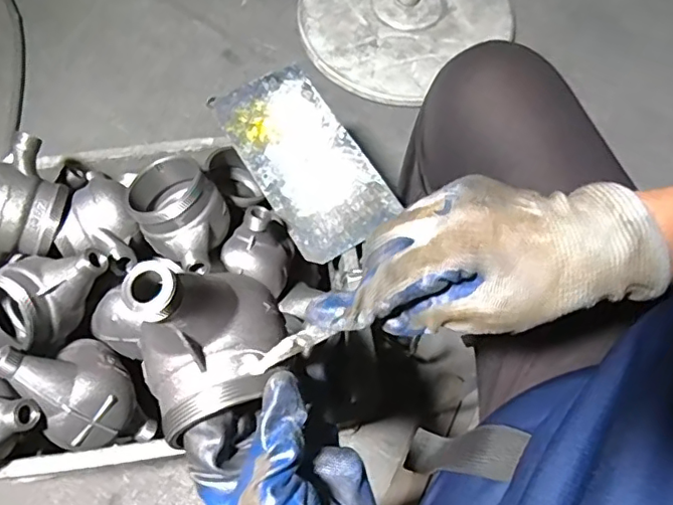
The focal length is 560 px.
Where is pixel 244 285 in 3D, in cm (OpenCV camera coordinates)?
(-5.1, 1.8, 31.0)

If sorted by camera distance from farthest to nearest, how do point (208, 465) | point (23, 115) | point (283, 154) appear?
point (23, 115) > point (283, 154) > point (208, 465)

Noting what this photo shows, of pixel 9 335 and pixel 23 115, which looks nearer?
pixel 9 335

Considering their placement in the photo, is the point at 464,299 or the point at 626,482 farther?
the point at 464,299

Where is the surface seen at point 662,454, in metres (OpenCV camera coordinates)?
(0.121, 0.075, 0.216)

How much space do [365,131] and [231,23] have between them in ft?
1.065

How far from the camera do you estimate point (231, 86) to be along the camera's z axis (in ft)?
3.263

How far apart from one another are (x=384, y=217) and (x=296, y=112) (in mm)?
165

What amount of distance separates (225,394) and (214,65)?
33.23 inches

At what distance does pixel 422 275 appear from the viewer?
0.873 feet

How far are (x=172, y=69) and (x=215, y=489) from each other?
0.891 metres

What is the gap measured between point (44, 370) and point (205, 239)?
177mm

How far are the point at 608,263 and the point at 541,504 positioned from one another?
111mm

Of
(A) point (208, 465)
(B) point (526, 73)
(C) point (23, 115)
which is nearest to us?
(A) point (208, 465)

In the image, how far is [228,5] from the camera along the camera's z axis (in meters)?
1.048

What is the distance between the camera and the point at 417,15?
1012 millimetres

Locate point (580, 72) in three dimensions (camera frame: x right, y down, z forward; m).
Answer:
(0.438, -0.323, 1.038)

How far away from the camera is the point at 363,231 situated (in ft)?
1.941

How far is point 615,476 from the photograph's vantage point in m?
0.214

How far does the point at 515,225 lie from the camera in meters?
0.263

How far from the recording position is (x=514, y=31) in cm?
105.6

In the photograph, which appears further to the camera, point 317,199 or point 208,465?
point 317,199

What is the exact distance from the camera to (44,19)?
100.1cm
